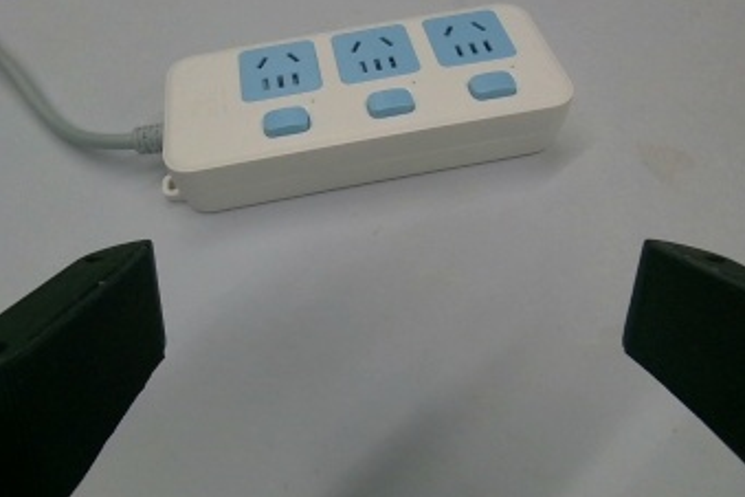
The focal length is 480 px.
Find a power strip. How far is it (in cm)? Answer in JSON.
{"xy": [352, 106], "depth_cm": 19.3}
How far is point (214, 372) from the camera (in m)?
0.170
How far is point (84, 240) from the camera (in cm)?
20.4
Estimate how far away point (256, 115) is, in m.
0.194
